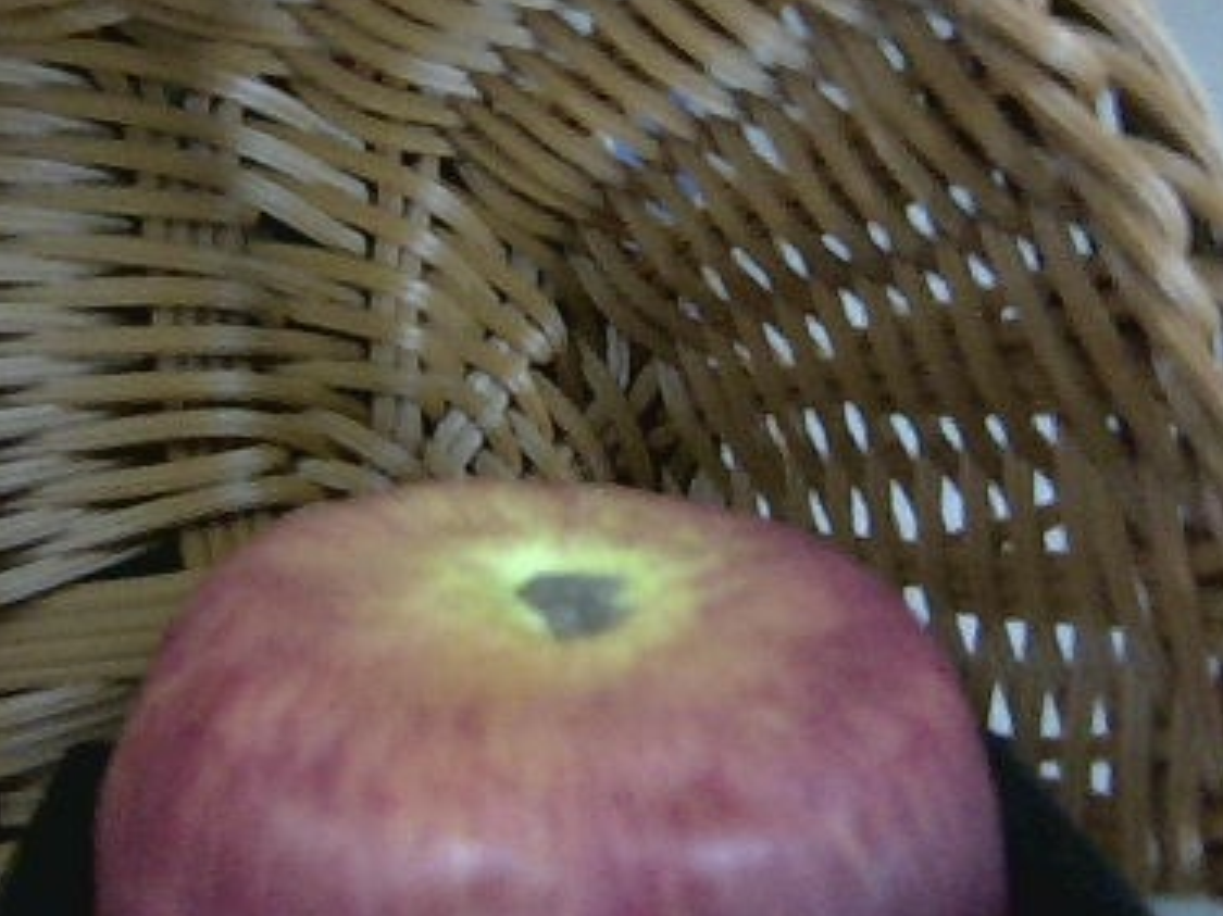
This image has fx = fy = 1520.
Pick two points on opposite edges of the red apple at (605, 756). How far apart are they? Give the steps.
Physical span: about 7.4 cm
Opposite edges: (112, 756), (983, 756)
Apparent span = 983 - 112 = 871 px
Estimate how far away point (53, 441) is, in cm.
16.1
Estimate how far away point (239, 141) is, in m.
0.165
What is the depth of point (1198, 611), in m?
0.143
